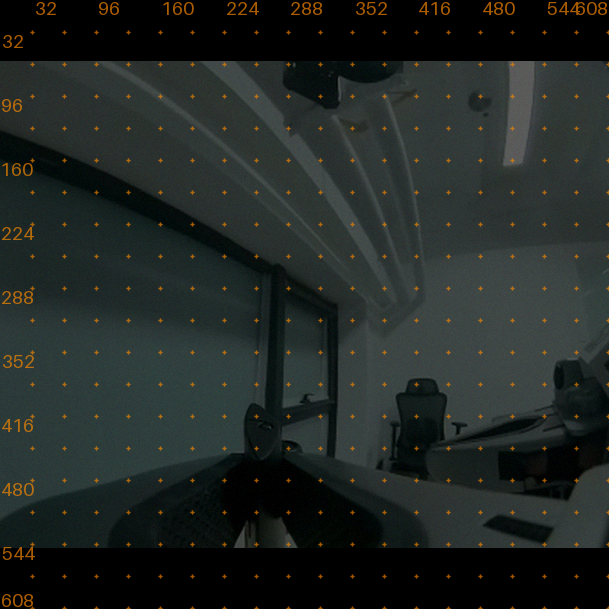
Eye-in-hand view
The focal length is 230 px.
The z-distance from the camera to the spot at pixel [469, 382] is 2309 mm.
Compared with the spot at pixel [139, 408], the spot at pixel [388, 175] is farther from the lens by 397 mm.
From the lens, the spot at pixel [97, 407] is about 507 mm away.
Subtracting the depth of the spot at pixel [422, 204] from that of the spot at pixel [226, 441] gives -2146 mm.
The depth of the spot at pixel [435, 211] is 2996 mm.
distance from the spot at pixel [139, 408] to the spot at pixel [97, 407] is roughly 147 mm
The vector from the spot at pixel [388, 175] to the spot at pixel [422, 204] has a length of 2525 mm.
